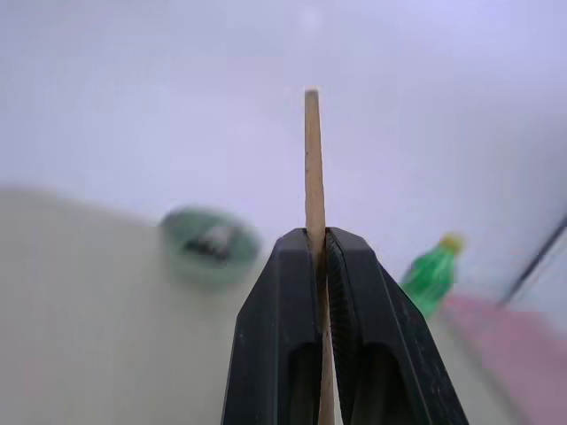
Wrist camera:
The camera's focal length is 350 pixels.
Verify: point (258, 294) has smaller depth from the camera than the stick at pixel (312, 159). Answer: Yes
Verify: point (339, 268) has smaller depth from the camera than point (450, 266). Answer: Yes
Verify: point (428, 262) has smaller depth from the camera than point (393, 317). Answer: No
